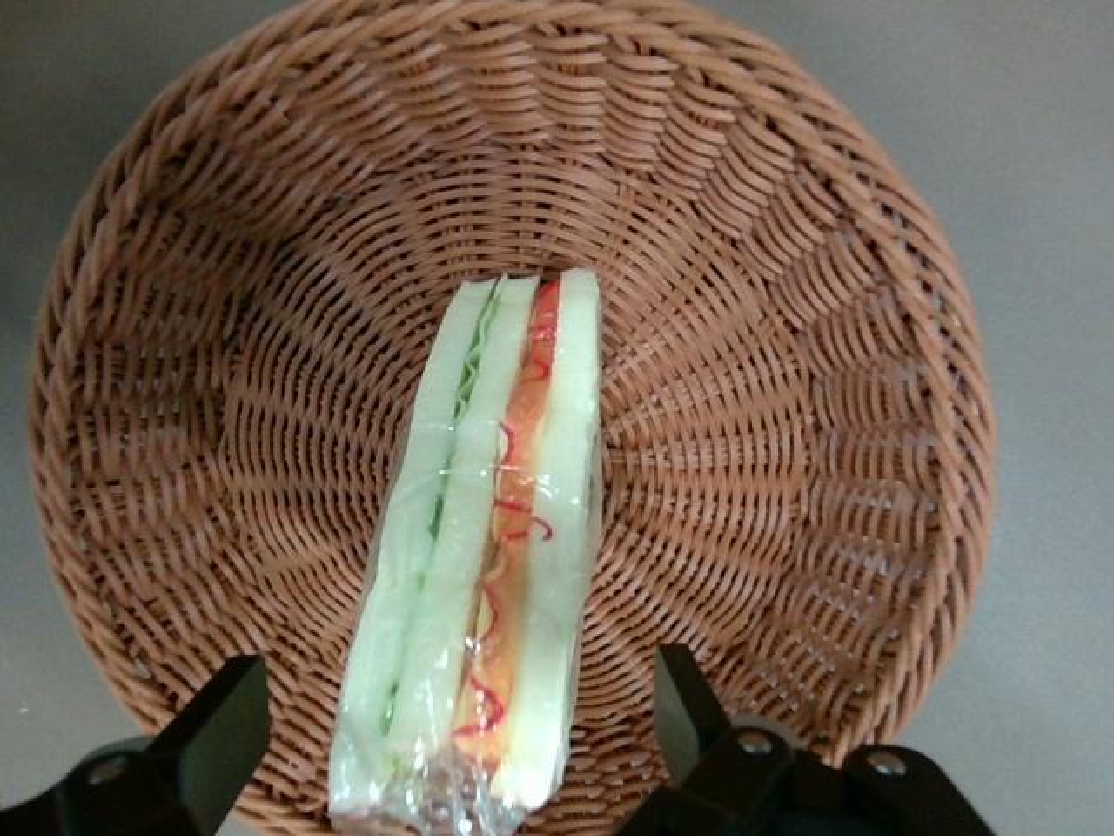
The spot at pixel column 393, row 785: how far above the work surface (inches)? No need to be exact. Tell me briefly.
Its height is 5 inches.
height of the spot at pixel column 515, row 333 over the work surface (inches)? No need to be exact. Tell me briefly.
Its height is 2 inches.
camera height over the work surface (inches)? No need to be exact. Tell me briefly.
The camera is at 10 inches.
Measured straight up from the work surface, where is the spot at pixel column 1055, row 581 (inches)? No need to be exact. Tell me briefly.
It's 0 inches up.
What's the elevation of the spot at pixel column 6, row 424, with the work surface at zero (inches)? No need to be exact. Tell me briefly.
Its height is 0 inches.
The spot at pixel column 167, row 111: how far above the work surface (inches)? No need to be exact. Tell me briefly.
It's 2 inches up.
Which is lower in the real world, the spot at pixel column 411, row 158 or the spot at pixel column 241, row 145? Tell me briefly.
The spot at pixel column 411, row 158 is lower.
